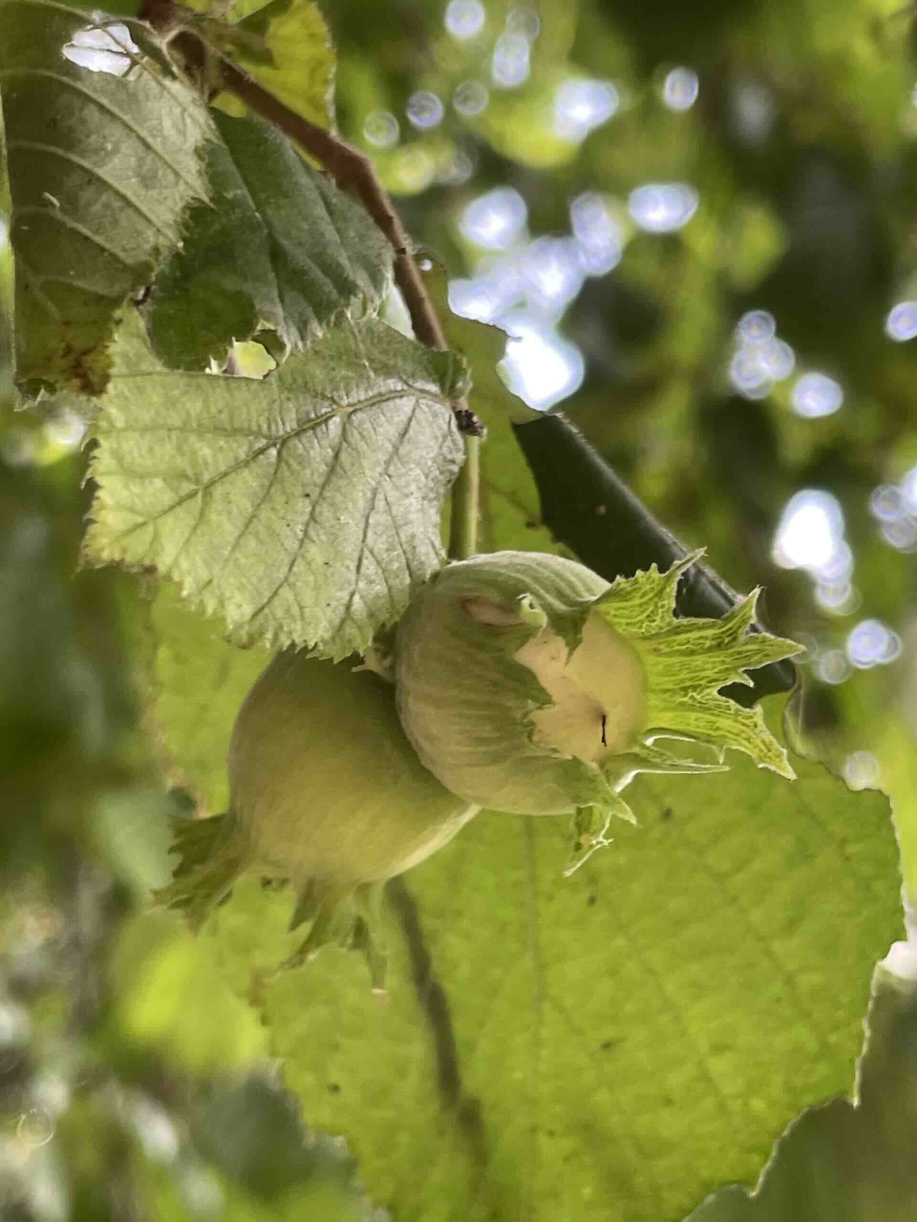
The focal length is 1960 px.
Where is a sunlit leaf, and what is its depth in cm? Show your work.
Location: (282, 481)
Edges: (98, 492), (454, 474)
Span in pixels = √((454 - 98)² + (492 - 474)²) = 356 px
Actual span ≈ 2.4 cm
Distance = focal length · actual span / span in pixels = 1960 · 2.4 / 356 = 13.2 cm
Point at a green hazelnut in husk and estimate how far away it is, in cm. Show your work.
Location: (572, 683)
Edges: (396, 672), (796, 650)
Span in pixels = √((796 - 396)² + (672 - 650)²) = 401 px
Actual span ≈ 2.8 cm
Distance = focal length · actual span / span in pixels = 1960 · 2.8 / 401 = 13.7 cm
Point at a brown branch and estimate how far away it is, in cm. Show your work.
Location: (355, 181)
Edges: (230, 64), (448, 345)
Span in pixels = √((448 - 230)² + (345 - 64)²) = 356 px
Actual span ≈ 2.9 cm
Distance = focal length · actual span / span in pixels = 1960 · 2.9 / 356 = 16.0 cm
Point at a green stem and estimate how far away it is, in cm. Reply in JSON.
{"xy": [466, 504], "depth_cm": 15.7}
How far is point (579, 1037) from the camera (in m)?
0.17
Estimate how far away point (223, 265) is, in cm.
14.0
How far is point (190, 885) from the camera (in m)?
0.15
